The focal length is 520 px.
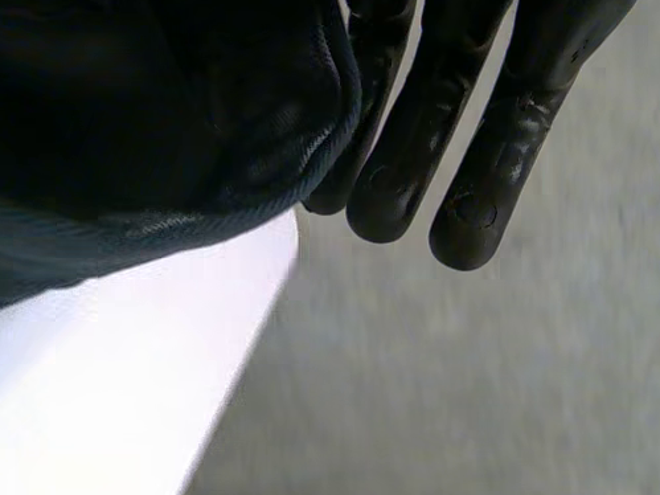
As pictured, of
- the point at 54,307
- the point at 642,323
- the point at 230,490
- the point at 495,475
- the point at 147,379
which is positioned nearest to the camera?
the point at 54,307

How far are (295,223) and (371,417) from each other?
1.129 feet

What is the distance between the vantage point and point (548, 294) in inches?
25.89

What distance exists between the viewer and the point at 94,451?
0.315m

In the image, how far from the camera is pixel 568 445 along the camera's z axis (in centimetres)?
75.4

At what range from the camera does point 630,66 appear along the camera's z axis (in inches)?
20.91

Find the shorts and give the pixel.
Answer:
(124,99)

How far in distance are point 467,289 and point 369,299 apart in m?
0.132

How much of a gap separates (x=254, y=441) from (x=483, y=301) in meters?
0.493

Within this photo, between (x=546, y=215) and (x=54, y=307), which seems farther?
(x=546, y=215)

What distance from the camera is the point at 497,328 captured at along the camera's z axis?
0.696m

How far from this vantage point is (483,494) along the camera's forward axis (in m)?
0.840

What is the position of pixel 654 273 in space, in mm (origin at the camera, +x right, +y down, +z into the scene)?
(373, 30, 614)

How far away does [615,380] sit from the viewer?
0.689 metres

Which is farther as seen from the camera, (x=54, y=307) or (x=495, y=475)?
(x=495, y=475)

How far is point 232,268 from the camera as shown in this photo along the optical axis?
0.510 meters

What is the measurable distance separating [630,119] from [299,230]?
400 millimetres

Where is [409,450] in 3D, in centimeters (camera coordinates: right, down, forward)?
(12.7, 32.6, 83.7)
